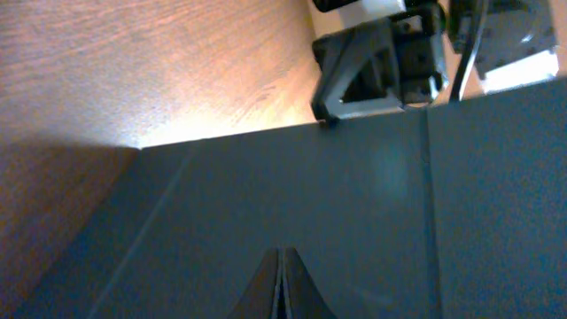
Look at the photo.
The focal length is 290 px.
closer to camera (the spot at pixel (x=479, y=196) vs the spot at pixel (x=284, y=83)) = the spot at pixel (x=479, y=196)
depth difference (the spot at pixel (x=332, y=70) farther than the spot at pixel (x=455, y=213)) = 0.087 m
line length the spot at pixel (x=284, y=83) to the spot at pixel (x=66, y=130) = 0.461 m
